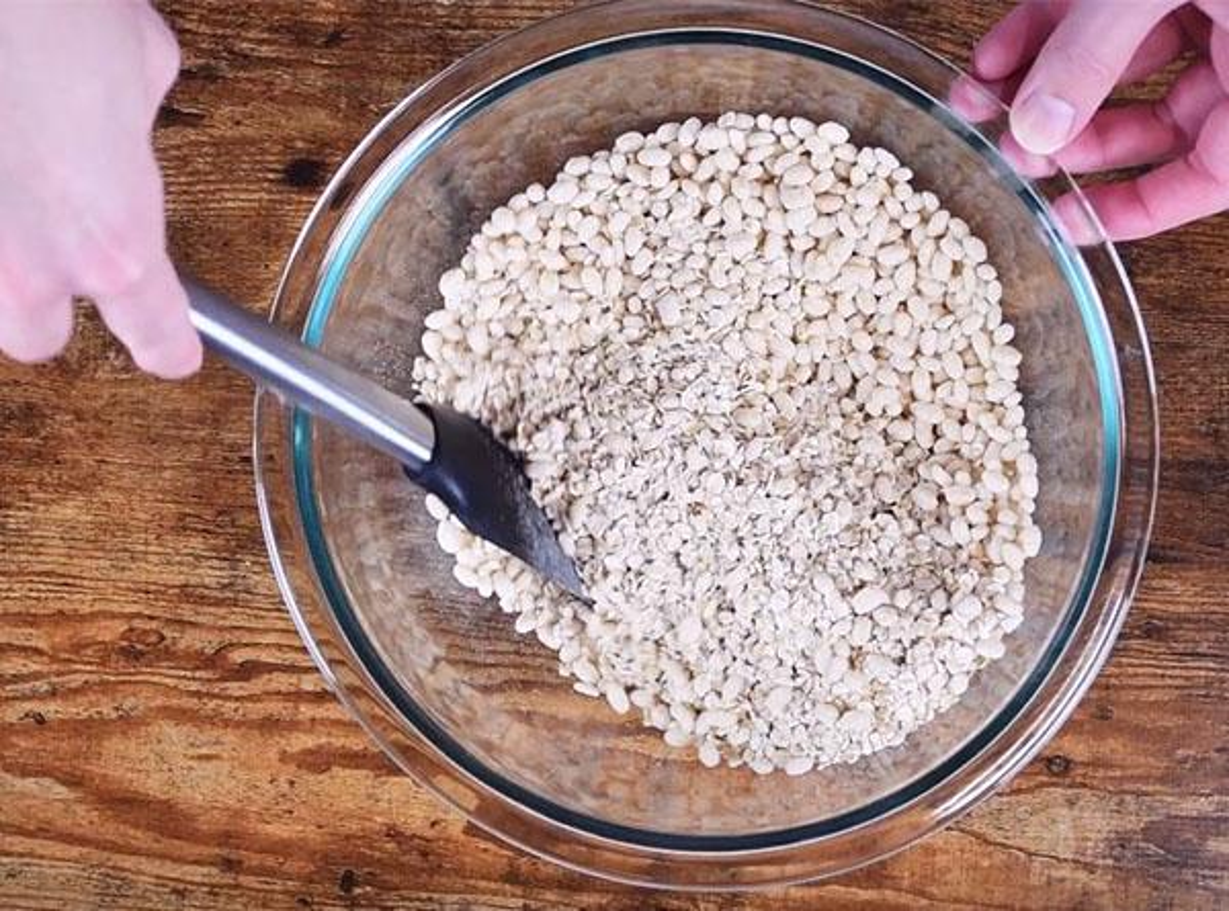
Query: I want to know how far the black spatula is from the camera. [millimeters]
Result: 707
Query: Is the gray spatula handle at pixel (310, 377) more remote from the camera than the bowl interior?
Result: no
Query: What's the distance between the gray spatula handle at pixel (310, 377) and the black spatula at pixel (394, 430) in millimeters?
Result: 35
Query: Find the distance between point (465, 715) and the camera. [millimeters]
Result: 783
